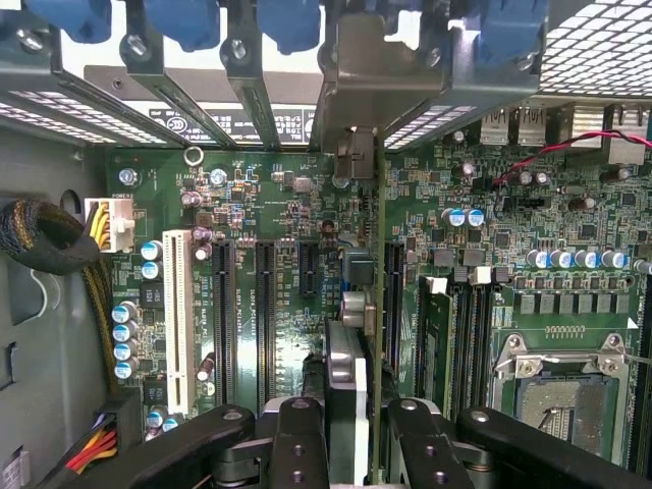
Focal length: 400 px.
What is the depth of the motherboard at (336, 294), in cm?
20.6
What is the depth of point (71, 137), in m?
0.154
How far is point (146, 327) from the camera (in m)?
0.194
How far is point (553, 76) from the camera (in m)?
0.140
